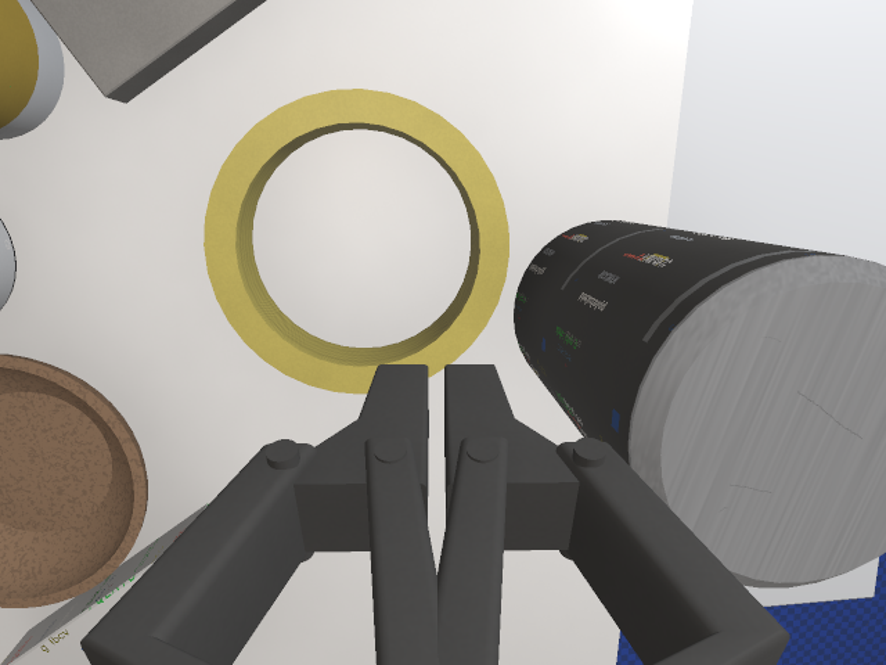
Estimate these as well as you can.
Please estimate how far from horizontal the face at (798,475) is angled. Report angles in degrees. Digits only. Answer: 0
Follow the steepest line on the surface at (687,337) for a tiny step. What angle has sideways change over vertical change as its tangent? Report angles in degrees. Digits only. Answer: 45
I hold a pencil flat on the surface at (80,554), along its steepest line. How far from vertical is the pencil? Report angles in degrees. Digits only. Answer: 44
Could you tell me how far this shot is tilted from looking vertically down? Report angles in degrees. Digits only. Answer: 14
